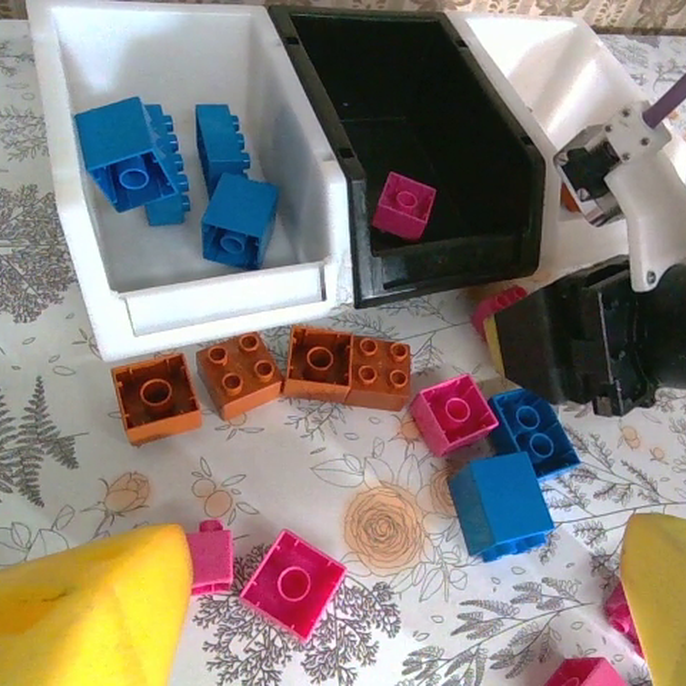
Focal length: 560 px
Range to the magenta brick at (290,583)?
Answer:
Looks like 0.223 meters.
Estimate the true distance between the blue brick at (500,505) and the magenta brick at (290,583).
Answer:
It's about 0.098 meters.
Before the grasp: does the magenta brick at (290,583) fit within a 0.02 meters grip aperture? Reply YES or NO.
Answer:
NO.
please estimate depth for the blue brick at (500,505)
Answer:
0.252 meters, roughly.
